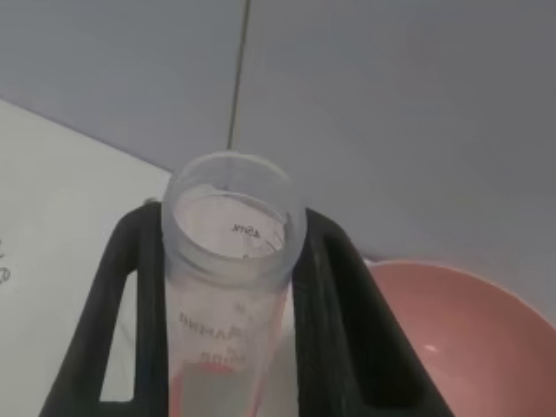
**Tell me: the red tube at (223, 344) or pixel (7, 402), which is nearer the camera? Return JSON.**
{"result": "red tube at (223, 344)"}

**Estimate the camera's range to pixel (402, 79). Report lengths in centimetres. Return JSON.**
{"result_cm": 40}

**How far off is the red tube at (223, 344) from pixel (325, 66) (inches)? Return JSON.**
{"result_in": 13}

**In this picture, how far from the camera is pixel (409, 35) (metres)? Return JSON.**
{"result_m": 0.38}

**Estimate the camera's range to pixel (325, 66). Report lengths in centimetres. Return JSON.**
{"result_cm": 42}

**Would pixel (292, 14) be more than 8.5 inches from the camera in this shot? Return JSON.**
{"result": true}

